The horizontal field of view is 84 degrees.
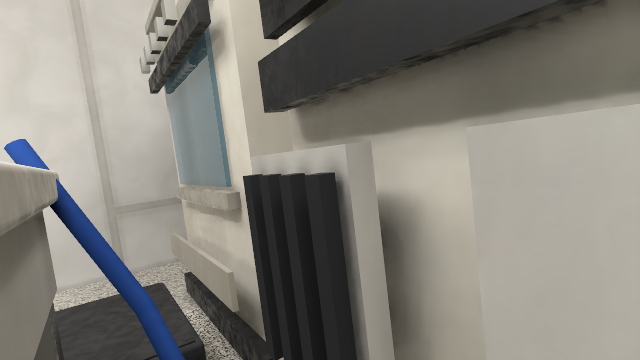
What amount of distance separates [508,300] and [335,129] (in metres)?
0.49

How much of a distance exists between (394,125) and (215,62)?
0.95 metres

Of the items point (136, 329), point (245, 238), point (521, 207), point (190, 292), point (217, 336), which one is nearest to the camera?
point (521, 207)

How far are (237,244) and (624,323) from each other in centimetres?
129.9

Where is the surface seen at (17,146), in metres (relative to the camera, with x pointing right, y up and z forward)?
(-0.522, 0.058, 0.612)

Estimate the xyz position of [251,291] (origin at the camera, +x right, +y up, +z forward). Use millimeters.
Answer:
(-264, -430, 1367)

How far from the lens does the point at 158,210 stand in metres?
2.96

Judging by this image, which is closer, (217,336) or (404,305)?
(404,305)

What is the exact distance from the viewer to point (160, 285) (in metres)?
1.52

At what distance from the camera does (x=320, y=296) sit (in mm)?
564

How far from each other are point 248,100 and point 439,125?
786 millimetres

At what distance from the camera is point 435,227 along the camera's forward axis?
56.6cm

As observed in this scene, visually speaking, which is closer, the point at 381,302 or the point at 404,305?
the point at 381,302

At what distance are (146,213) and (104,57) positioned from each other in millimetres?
1259

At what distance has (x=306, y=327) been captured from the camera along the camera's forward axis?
2.042ft

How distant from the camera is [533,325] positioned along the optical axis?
0.32m

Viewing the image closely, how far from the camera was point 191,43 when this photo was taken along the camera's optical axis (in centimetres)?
132.8

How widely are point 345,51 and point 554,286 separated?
1.395 ft

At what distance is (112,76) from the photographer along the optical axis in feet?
9.11

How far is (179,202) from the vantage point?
3037mm

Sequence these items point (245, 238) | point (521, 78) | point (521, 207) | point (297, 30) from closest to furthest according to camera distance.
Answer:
point (521, 207) → point (521, 78) → point (297, 30) → point (245, 238)

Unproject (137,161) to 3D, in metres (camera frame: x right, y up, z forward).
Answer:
(-1.478, 0.150, 2.872)

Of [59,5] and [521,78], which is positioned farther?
[59,5]
